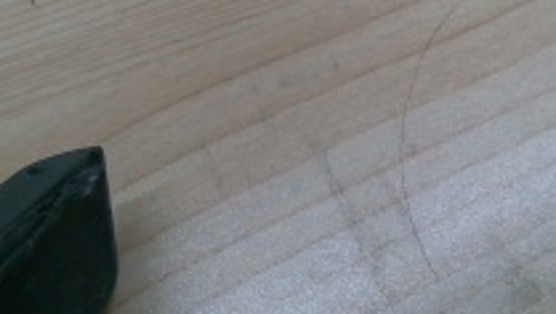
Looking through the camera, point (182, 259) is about 4.1 inches away.
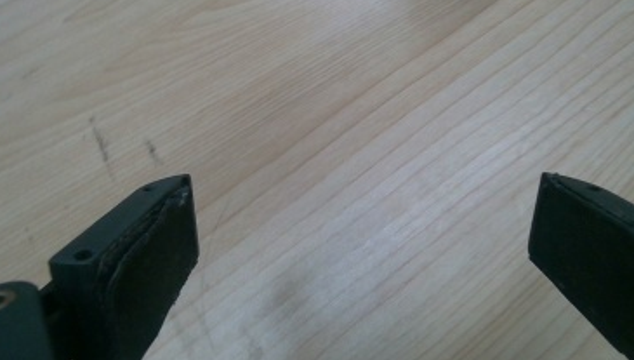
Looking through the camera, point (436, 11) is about 7.4 inches away.
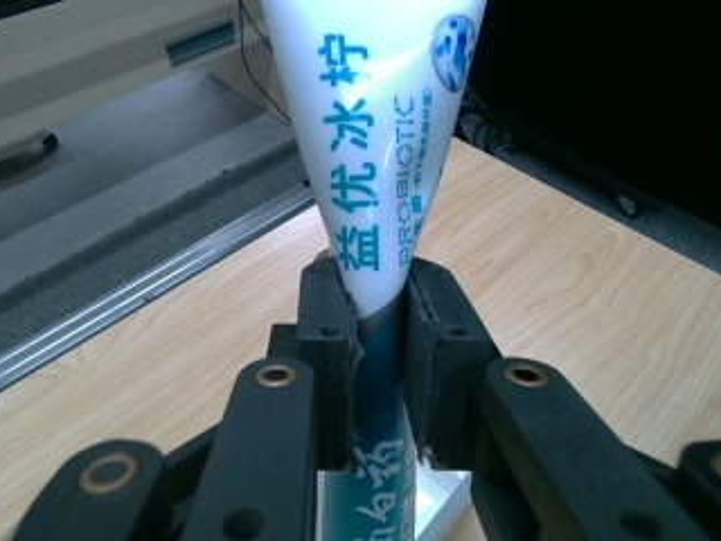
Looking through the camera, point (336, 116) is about 2.9 inches away.
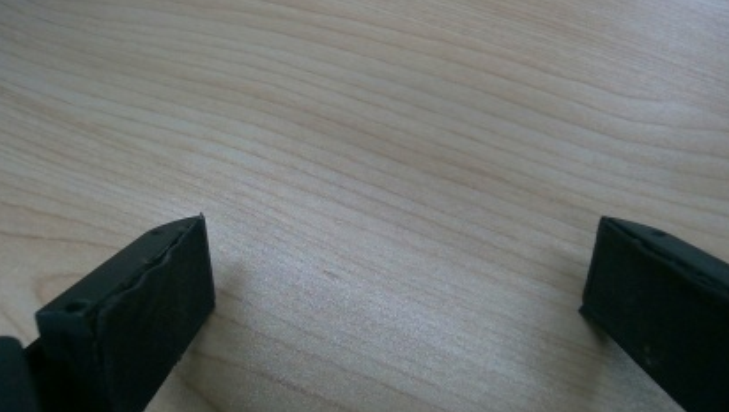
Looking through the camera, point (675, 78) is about 5.0 inches away.
